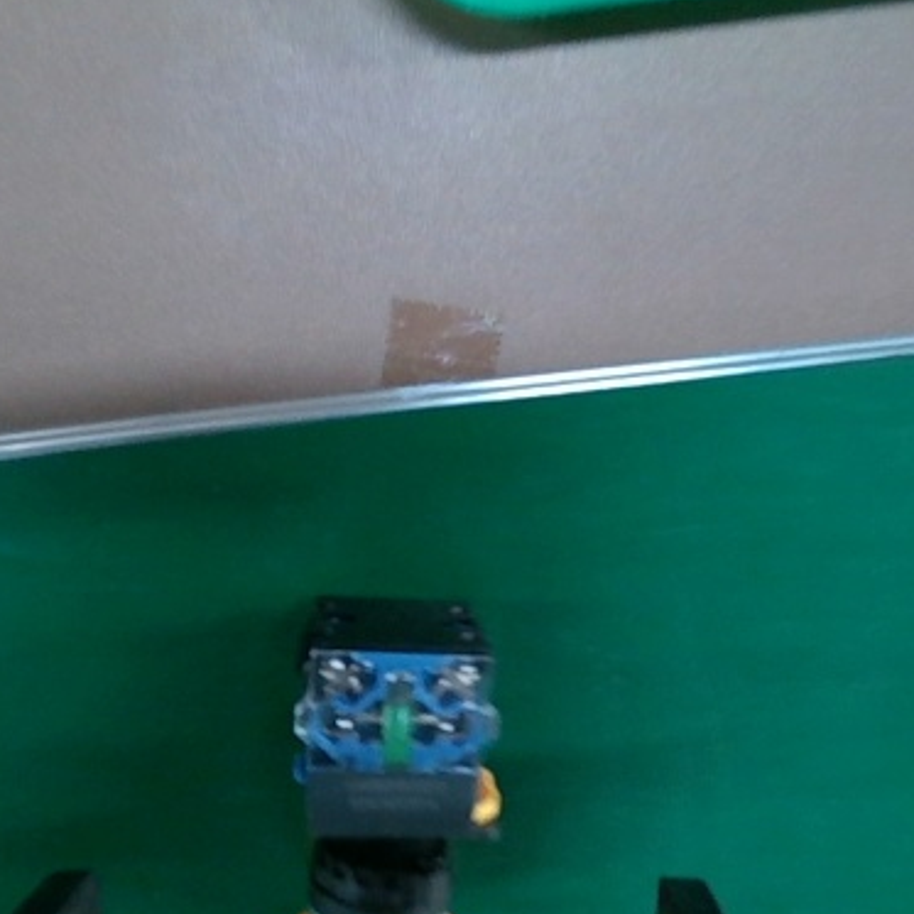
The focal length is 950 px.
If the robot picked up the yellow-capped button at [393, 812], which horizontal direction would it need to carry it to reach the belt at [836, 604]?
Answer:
right
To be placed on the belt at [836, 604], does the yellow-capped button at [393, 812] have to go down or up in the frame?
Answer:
up
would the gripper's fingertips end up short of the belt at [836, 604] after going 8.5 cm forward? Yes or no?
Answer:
No
